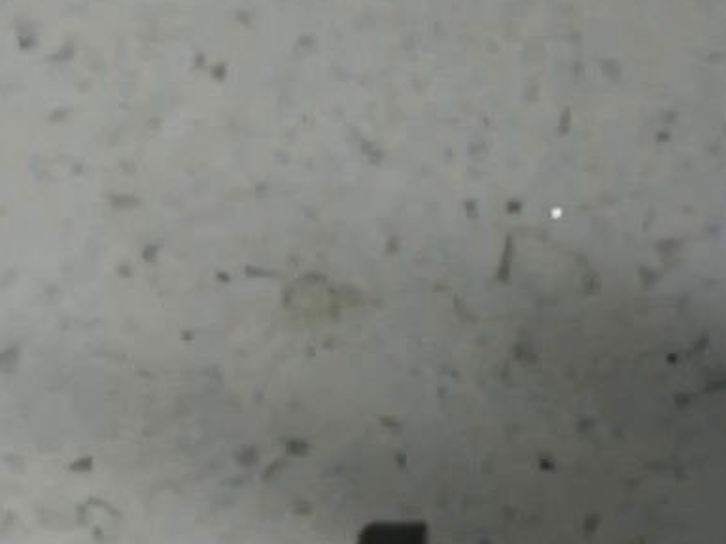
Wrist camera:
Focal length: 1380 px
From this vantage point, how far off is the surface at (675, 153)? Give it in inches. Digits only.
6.3
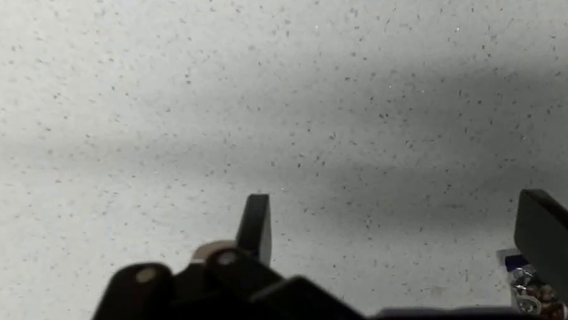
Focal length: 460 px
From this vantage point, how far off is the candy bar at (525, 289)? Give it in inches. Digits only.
12.8
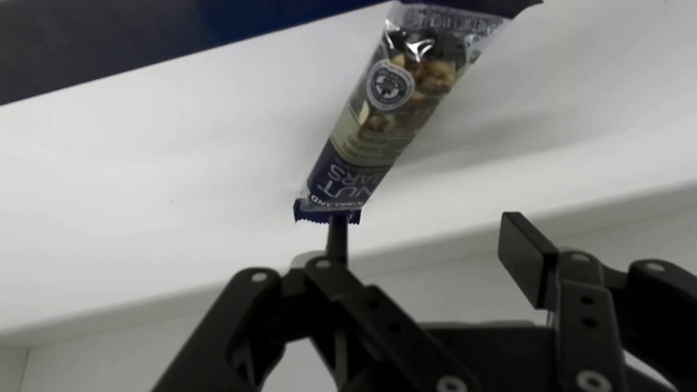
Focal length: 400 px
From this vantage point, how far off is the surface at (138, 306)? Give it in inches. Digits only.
14.8
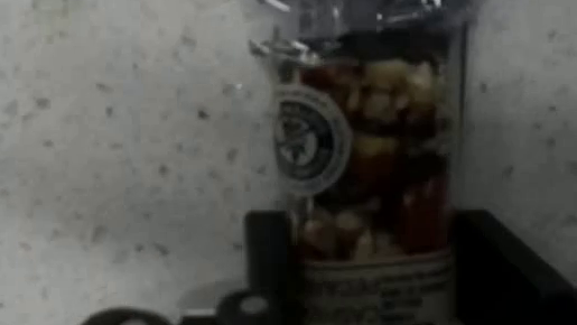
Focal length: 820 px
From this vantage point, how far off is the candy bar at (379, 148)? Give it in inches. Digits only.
5.7
